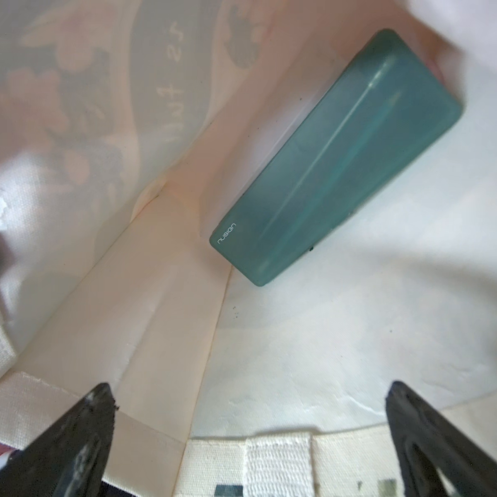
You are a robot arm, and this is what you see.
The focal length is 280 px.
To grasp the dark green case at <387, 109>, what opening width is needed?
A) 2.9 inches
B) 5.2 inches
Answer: A)
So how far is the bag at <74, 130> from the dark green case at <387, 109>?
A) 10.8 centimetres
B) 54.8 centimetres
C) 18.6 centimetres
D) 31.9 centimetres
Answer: C)
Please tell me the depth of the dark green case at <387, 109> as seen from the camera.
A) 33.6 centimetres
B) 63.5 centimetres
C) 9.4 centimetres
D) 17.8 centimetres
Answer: D)
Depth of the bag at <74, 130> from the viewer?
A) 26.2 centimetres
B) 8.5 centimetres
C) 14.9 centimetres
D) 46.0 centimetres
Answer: C)
